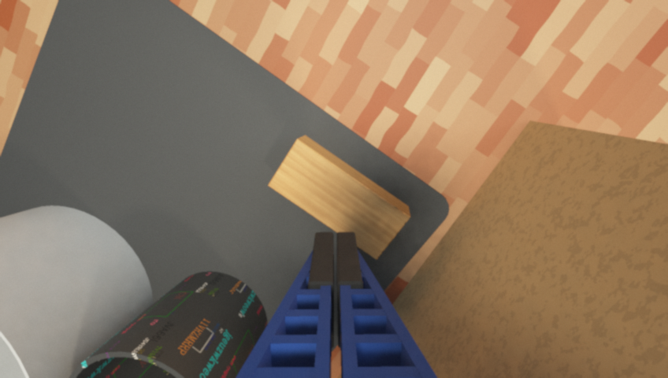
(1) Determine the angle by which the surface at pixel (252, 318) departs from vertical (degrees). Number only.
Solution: 3
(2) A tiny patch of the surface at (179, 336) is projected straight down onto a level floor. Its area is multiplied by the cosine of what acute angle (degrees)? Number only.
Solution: 89
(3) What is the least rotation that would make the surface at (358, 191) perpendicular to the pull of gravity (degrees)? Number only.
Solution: 0
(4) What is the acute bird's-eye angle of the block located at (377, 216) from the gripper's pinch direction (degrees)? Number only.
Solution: 34
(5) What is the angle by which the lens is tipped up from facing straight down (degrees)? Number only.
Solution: 16
